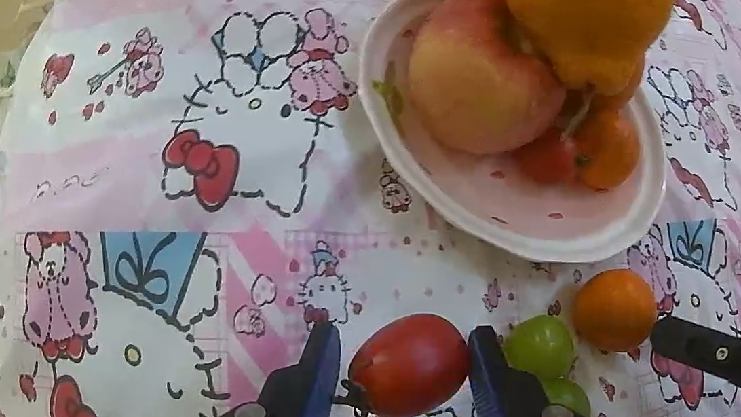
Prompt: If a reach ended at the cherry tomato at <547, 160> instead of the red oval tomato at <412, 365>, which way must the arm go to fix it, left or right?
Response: left

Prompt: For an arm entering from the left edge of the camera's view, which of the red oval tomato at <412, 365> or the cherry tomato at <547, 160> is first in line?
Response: the red oval tomato

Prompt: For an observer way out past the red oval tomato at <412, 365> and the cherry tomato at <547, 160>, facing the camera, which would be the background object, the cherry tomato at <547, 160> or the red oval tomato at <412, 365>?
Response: the red oval tomato

